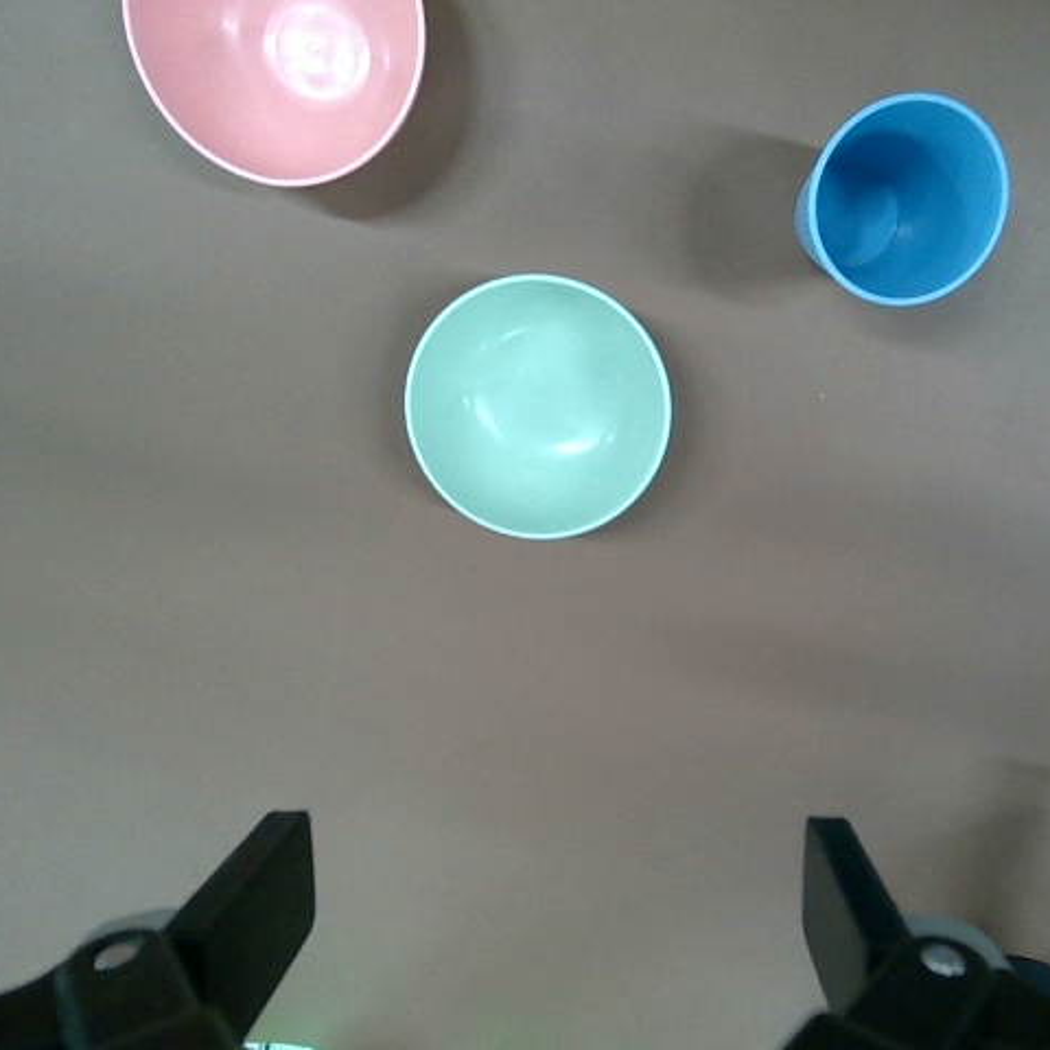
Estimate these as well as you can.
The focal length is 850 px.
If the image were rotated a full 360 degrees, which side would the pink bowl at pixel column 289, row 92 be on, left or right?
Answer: Left
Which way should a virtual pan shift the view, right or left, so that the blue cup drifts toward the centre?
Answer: Right
